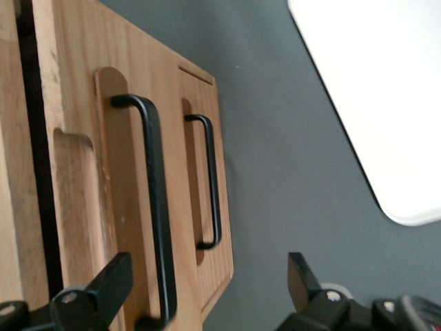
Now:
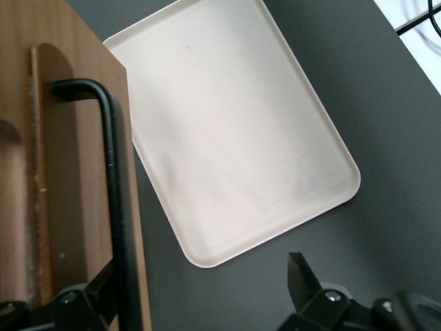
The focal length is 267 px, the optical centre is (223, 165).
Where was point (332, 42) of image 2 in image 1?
out of view
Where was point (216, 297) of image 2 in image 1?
[410, 254]
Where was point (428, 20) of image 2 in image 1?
out of view
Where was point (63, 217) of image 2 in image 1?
moved
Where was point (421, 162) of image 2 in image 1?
out of view
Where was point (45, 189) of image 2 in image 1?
moved
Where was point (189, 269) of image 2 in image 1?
[380, 223]
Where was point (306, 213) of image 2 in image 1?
out of view
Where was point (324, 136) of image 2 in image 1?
out of view
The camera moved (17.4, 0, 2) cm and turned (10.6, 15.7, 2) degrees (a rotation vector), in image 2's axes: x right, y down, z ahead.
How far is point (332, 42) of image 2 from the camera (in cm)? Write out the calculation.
In image 1: out of view, so can't triangulate
Depth ≈ 40.1 cm
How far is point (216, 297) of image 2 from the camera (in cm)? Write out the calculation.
In image 1: (410, 254)
Lens distortion: small
With the camera's turn undone = (410, 254) rotated by (-10.6, -15.7, -2) degrees = (329, 291)
Shift in x = 329 − 216 = 113 px
Pixels from centre = 329 − 223 = 106 px
Depth = (focal length × move right − pixels from centre × move ahead) / shift = (267 × 17.4 − 106 × 2) / 113 = (4645.8 − 212) / 113 = 4433.8 / 113 = 39.2 cm
